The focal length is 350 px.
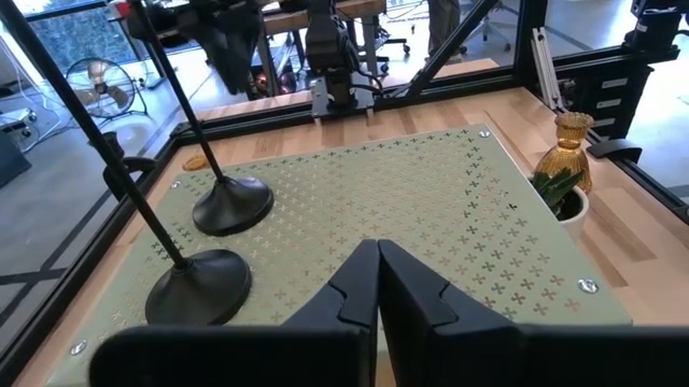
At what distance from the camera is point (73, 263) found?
0.482 m

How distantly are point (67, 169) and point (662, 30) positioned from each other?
3.789 meters

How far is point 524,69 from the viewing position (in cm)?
68.5

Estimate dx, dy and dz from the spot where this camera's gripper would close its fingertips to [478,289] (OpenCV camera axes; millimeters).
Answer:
(66, 35, 91)

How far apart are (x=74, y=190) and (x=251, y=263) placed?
3123mm

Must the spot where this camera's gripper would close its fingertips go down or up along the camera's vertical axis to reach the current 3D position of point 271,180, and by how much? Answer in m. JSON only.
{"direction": "up", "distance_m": 0.035}

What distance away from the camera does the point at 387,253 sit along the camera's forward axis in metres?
0.095

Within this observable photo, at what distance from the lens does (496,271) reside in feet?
0.684

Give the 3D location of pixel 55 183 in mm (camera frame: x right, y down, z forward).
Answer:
(-2355, -110, 2786)

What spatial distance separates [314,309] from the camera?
0.064m

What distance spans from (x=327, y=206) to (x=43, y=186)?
11.458 ft

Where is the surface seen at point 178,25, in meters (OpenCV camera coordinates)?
(-0.167, -0.170, 0.341)

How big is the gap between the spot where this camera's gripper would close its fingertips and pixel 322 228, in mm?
160

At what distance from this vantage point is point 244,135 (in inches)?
29.59

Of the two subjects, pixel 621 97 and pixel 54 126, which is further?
pixel 54 126

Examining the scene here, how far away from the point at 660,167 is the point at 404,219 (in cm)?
210.4

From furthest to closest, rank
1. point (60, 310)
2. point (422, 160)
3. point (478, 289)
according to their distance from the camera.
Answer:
1. point (60, 310)
2. point (422, 160)
3. point (478, 289)

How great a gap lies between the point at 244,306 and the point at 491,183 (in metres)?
0.202

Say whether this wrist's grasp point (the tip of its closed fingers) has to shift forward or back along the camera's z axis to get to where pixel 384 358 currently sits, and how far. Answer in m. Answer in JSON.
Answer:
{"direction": "forward", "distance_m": 0.086}

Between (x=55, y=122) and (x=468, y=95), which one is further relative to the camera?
(x=55, y=122)

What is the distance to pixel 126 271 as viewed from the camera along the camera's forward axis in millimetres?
266

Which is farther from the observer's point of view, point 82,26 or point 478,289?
point 82,26

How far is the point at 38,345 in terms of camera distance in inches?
15.77

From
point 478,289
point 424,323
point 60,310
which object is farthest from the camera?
point 60,310

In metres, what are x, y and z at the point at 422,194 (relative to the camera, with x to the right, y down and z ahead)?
(0.060, -0.002, 0.278)

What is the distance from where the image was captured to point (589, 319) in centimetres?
17.6

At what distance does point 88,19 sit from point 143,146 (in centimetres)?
205.8
